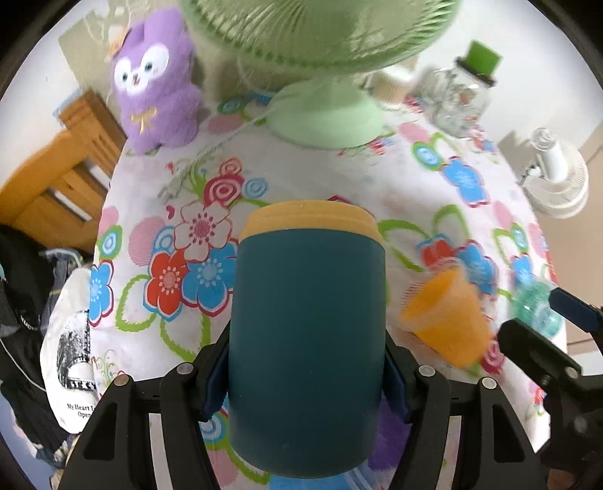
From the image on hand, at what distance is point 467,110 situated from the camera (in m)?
0.237

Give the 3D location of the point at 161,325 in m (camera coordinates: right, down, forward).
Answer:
(-0.144, 0.064, 0.198)

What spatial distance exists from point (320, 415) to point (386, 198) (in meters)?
0.239

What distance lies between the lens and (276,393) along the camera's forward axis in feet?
0.227

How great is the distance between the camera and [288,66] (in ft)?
0.488

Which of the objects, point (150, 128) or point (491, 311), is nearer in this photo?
point (491, 311)

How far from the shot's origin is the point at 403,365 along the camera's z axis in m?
0.079

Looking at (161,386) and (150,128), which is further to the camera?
(150,128)

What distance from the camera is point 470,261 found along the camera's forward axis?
0.736 feet

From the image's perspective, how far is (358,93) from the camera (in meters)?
0.289

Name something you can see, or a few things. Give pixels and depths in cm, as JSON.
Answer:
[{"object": "teal cup", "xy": [307, 339], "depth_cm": 7.2}]

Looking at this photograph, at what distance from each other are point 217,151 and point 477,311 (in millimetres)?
344

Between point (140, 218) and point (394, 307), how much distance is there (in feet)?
1.024

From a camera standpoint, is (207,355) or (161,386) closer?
(161,386)

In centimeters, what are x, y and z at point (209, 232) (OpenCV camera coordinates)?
(-10.0, -3.2, 23.1)

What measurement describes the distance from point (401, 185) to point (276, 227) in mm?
231

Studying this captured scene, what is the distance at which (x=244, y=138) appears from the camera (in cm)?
27.7

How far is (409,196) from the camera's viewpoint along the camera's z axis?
0.819 feet
